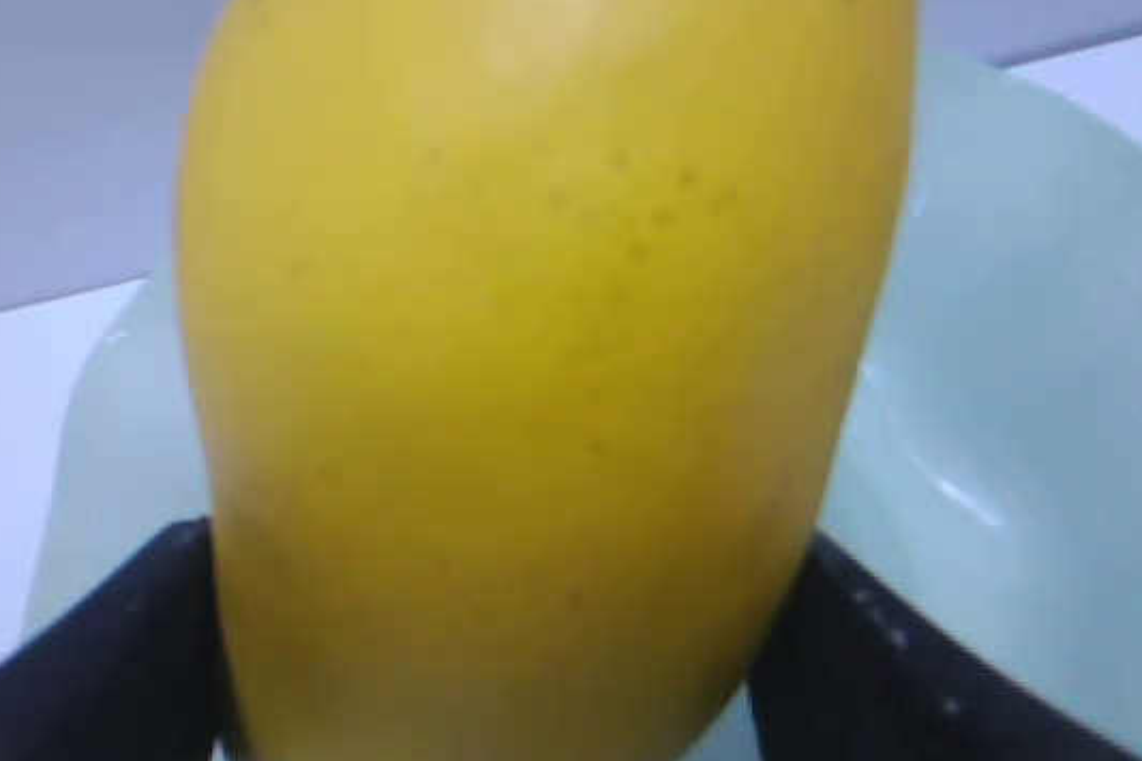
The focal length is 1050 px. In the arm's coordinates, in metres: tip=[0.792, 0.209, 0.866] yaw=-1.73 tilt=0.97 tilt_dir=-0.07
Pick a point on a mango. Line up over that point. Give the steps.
Mango: pixel (538, 333)
Going straight down, the gripper lands at: (486, 627)
Gap right in the picture ≈ 0.010 m
Gap up in the picture ≈ 0.001 m
Picture right, in the arm's axes = (cos(yaw), sin(yaw)) = (cos(-1.73), sin(-1.73)) = (-0.159, -0.987)
Picture up, in the arm's axes = (-sin(yaw), cos(yaw)) = (0.987, -0.159)
Move = gap right · picture right + gap up · picture up = 0.010 · (-0.159, -0.987) + 0.001 · (0.987, -0.159) = (-0.001, -0.010) m
Goal = tip + move = (0.792, 0.209) + (-0.001, -0.010) = (0.791, 0.199) m
Length of the move = √((-0.001)² + (-0.010)²) = 0.010 m
Lined up to begin with (within 0.02 m)? 0.010 < 0.02, so yes
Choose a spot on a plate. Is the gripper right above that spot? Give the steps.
Plate: pixel (999, 397)
Going straight down, the gripper lands at: (486, 627)
Gap right in the picture ≈ 0.093 m
Gap up in the picture ≈ 0.066 m
Picture right, in the arm's axes = (cos(yaw), sin(yaw)) = (cos(-1.73), sin(-1.73)) = (-0.159, -0.987)
Picture up, in the arm's axes = (-sin(yaw), cos(yaw)) = (0.987, -0.159)
Move = gap right · picture right + gap up · picture up = 0.093 · (-0.159, -0.987) + 0.066 · (0.987, -0.159) = (0.050, -0.102) m
Goal = tip + move = (0.792, 0.209) + (0.050, -0.102) = (0.842, 0.107) m
Length of the move = √(0.050² + (-0.102)²) = 0.114 m
Lined up (within 0.02 m)? 0.114 ≥ 0.02, so no
